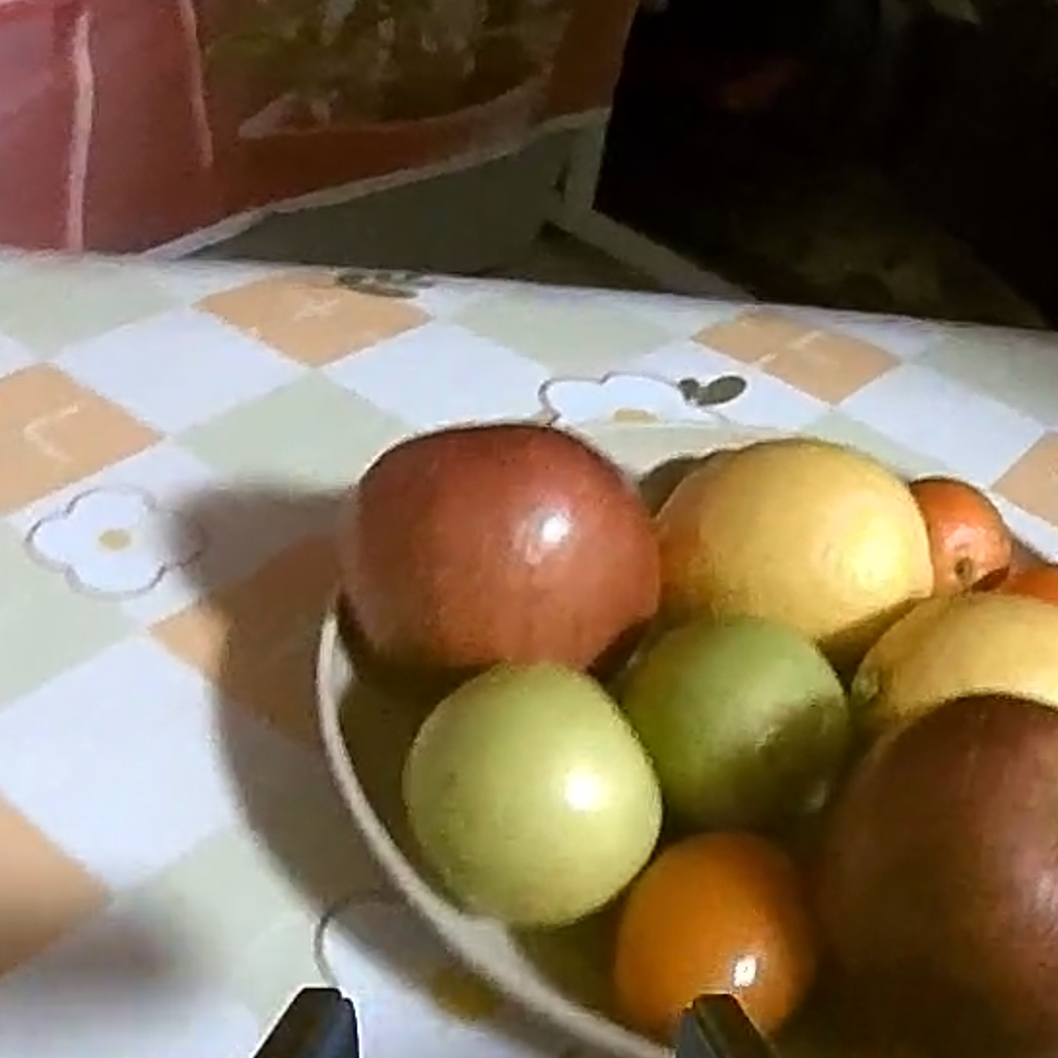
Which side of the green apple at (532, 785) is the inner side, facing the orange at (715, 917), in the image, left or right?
right
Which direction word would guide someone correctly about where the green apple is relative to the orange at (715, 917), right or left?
left
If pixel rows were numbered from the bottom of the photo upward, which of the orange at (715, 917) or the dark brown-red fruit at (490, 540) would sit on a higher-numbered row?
the dark brown-red fruit
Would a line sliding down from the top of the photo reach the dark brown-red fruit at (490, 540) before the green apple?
yes
